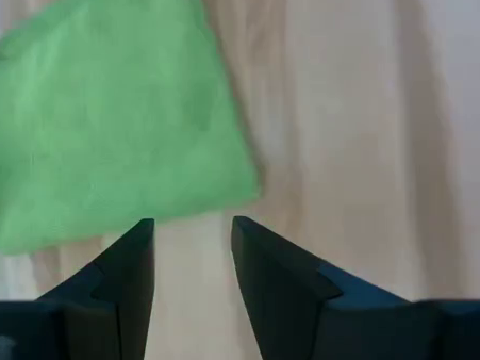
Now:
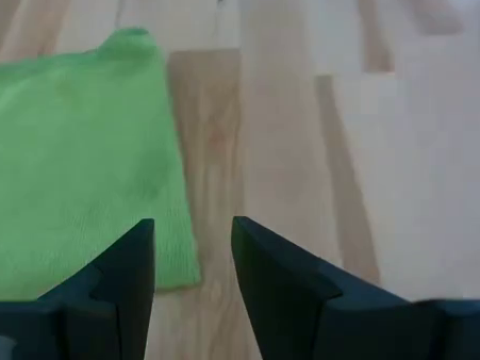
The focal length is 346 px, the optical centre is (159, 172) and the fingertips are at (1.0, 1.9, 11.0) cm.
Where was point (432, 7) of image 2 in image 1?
out of view
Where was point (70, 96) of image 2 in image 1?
[103, 34]
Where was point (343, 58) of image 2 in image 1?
out of view
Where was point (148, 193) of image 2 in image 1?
[200, 123]
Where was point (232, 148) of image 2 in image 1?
[278, 46]
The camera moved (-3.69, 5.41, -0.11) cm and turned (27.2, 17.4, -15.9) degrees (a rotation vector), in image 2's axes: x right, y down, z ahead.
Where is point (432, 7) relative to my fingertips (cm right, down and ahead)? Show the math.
Match in image 1: out of view, so can't triangulate
Depth by eye ≈ 23.3 cm
Right of the camera ≈ 18.7 cm
Down from the camera ≈ -11.3 cm
Offset = (right, down, depth) − fingertips = (18.7, -11.3, 23.3) − (1.0, 1.9, 11.0) = (17.7, -13.2, 12.3) cm
Between the fingers? no
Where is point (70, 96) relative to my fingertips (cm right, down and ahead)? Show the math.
Match in image 1: (103, 34)
Lens distortion: small
Without the rotation = (103, 34) rotated by (-27.2, -17.4, 15.9) degrees = (14, 175)
Disparity in y = 175 − 96 = 79 px
Pixels from centre = 175 − 172 = 3 px
Depth = (focal length × move down − pixels from centre × move ahead) ÷ disparity = (346 × 5.41 − 3 × (-0.11)) ÷ 79 = (1871.86 − (-0.33)) ÷ 79 = 1872.19 ÷ 79 = 23.7 cm
Right of the camera = (x − centre x) × depth ÷ focal length = (70 − 159) × 23.7 ÷ 346 = -6.1 cm
Down from the camera = (y − centre y) × depth ÷ focal length = (96 − 172) × 23.7 ÷ 346 = -5.2 cm
Offset = (right, down, depth) − fingertips = (-6.1, -5.2, 23.7) − (1.0, 1.9, 11.0) = (-7.1, -7.1, 12.7) cm
Between the fingers? no
